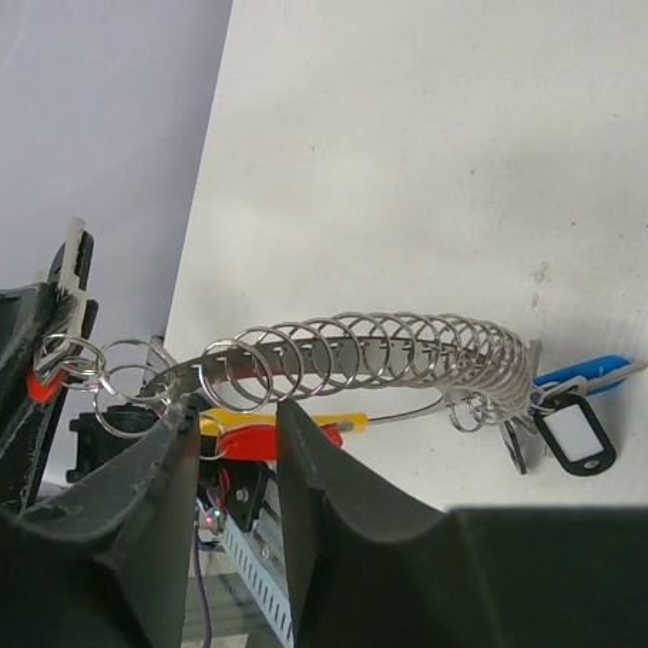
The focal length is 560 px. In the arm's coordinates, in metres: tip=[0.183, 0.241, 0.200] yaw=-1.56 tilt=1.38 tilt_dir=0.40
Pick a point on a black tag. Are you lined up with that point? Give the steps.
Black tag: at (574, 435)
Spot straight below the gripper: (637, 440)
Gap right in the image ≈ -0.013 m
Gap up in the image ≈ 0.003 m
Image right, in the arm's axes = (cos(yaw), sin(yaw)) = (cos(-1.56), sin(-1.56)) = (0.011, -1.000)
Image up, in the arm's axes = (-sin(yaw), cos(yaw)) = (1.000, 0.011)
Move = gap right × image right + gap up × image up = -0.013 × (0.011, -1.000) + 0.003 × (1.000, 0.011) = (0.003, 0.013) m
Goal = tip + move = (0.183, 0.241) + (0.003, 0.013) = (0.186, 0.254) m
Distance to move = √(0.003² + 0.013²) = 0.013 m
Lined up (within 0.02 m)? 0.013 < 0.02, so yes
